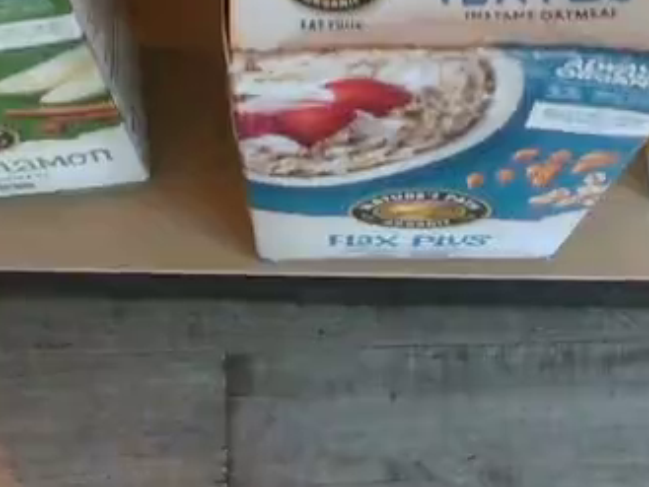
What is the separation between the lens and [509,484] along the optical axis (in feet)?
1.85

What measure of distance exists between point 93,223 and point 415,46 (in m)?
0.23

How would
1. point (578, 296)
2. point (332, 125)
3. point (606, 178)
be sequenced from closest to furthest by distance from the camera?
point (332, 125) < point (606, 178) < point (578, 296)

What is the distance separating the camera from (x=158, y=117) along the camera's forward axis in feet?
1.70

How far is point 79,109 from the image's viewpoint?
0.42 m

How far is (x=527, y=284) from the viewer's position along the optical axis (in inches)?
20.77

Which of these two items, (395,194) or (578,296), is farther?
(578,296)

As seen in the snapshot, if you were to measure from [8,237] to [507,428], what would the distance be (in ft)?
0.82

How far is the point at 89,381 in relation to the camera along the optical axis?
0.57 meters

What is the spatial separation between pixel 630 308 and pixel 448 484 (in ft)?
0.40

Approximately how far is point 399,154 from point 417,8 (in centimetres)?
7.0

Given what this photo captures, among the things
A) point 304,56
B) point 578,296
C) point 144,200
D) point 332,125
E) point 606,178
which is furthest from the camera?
point 578,296

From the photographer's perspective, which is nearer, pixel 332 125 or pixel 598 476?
pixel 332 125

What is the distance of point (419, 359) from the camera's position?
1.894ft

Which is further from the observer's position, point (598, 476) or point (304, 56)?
point (598, 476)

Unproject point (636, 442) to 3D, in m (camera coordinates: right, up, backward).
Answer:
(0.149, -0.096, -0.570)

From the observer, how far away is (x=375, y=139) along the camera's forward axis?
370 millimetres

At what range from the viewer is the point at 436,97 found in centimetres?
34.5

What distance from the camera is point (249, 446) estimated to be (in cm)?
56.7

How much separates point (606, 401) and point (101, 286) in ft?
0.81

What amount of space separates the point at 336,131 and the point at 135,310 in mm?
248

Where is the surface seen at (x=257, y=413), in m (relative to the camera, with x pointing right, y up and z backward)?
(-0.033, -0.082, -0.571)

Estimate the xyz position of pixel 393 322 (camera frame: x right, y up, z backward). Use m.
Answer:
(0.034, -0.039, -0.581)
